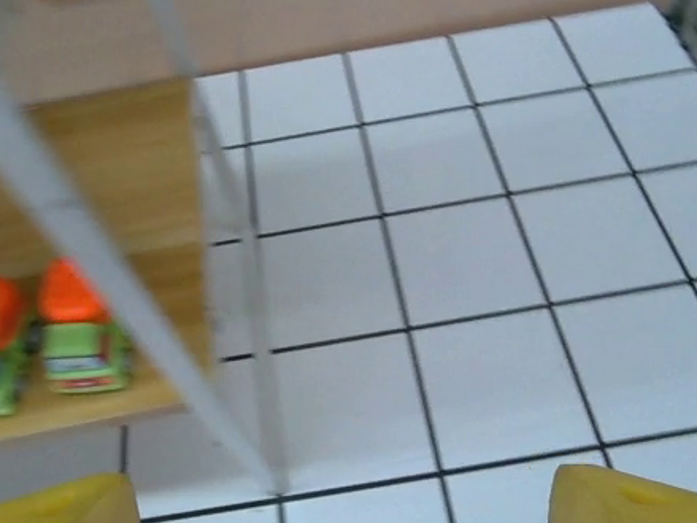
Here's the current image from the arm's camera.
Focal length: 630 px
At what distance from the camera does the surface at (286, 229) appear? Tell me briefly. 49.2 centimeters or so.
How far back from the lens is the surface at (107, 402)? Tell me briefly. It's 24.8 centimeters away.
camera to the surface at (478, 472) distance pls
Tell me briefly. It's roughly 38.2 centimeters from the lens.
